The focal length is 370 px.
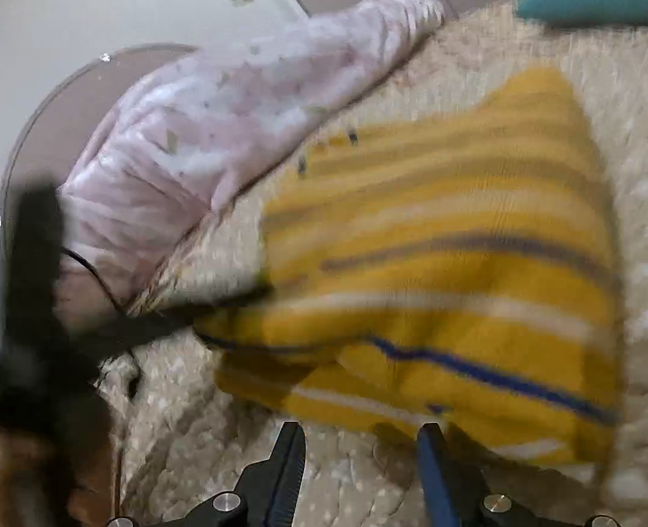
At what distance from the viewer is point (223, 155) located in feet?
1.95

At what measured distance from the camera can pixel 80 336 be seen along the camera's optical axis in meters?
0.13

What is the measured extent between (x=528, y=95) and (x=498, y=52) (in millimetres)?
455

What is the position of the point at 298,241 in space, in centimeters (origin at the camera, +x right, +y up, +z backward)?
(-1.3, 1.2, -19.4)

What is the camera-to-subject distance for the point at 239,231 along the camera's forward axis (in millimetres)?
463

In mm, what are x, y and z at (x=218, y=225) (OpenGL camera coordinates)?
(-171, 66, -580)

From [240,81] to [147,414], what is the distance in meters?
0.58

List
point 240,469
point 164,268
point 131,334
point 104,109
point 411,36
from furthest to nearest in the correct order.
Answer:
point 104,109 > point 411,36 > point 164,268 > point 240,469 > point 131,334

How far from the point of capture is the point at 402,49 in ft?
2.70

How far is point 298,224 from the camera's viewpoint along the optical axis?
202 mm

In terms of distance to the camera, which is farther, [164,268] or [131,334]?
[164,268]

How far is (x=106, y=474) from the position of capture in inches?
5.82

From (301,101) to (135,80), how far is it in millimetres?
1153

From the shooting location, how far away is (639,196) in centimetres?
14.8

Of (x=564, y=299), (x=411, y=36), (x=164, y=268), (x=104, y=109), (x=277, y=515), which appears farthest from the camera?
(x=104, y=109)

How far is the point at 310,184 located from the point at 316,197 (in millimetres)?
20

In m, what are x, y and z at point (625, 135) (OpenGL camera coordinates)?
(0.211, 0.109, -0.190)

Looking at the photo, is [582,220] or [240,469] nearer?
[582,220]

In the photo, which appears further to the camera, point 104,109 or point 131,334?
point 104,109

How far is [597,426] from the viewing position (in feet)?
0.26

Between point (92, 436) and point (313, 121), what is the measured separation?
0.62 metres

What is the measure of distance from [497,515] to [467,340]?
60 millimetres

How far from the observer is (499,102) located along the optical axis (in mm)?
198
